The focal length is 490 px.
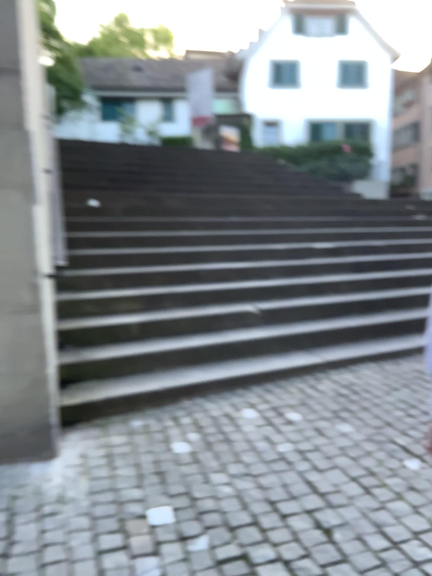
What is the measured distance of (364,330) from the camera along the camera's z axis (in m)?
4.38

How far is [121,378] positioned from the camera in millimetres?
3250

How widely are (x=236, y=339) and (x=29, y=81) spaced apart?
93.4 inches

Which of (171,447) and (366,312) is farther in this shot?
(366,312)

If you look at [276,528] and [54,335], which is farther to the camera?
[54,335]

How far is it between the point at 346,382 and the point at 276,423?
86 cm

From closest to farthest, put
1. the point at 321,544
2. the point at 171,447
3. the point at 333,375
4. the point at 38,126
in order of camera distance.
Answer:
the point at 321,544
the point at 38,126
the point at 171,447
the point at 333,375

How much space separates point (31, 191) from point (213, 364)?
5.90 feet

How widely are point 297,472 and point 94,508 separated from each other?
0.96 meters

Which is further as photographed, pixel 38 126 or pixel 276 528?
pixel 38 126

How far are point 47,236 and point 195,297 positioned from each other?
2.00 m

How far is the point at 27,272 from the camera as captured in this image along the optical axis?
2.40m

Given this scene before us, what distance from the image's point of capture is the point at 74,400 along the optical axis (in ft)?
9.76

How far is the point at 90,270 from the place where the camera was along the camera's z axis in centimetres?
432

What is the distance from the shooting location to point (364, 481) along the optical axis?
2291mm

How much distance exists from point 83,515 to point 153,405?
1.10m

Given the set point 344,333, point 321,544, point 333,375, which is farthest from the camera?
point 344,333

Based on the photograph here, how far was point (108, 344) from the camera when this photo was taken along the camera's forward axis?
3514 mm

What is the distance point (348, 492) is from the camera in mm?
2207

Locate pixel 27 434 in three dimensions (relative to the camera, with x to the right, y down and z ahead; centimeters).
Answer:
(-95, 77, 246)

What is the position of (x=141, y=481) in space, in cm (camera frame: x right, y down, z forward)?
(-34, 94, 229)

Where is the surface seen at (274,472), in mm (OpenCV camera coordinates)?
(288, 927, 2367)

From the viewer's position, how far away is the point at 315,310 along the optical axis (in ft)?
14.9
